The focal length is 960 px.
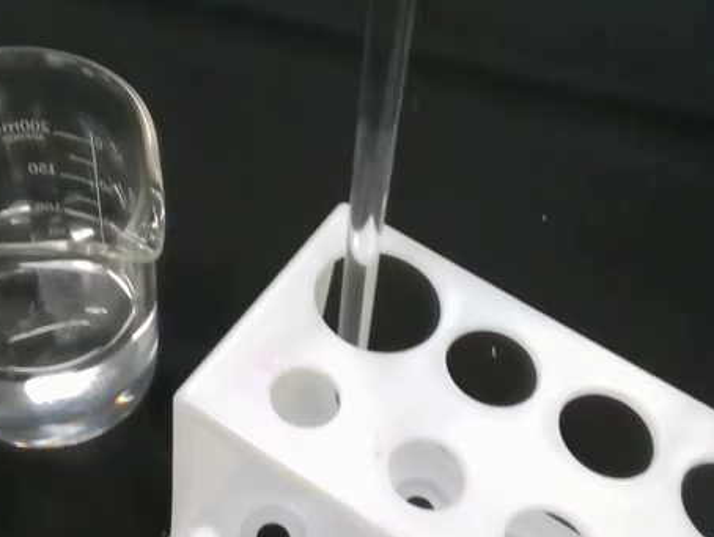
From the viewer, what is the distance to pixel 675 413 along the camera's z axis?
0.724 feet

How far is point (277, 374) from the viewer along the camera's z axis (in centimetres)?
21.0

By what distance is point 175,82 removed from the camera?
1.260 feet

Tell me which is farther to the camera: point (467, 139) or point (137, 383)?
point (467, 139)

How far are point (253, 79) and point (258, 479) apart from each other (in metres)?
0.183

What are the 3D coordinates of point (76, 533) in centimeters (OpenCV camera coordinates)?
(-8.0, 7.5, 27.1)

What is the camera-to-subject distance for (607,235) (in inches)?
14.61

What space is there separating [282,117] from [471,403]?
19.9 centimetres

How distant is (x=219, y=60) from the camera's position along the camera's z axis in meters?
0.395

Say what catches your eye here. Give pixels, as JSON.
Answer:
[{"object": "rod", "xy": [378, 134]}, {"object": "beaker", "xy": [18, 249]}]

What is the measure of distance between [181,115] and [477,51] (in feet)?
0.442

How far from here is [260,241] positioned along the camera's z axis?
1.126 ft

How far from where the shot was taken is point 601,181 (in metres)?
0.388

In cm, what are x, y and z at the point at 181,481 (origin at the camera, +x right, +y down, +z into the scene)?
(-4.3, 5.2, 23.5)

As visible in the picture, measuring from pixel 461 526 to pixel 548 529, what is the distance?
3.66 inches

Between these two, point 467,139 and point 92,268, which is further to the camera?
point 467,139

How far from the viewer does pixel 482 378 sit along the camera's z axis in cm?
31.0

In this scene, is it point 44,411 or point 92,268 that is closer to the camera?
point 92,268
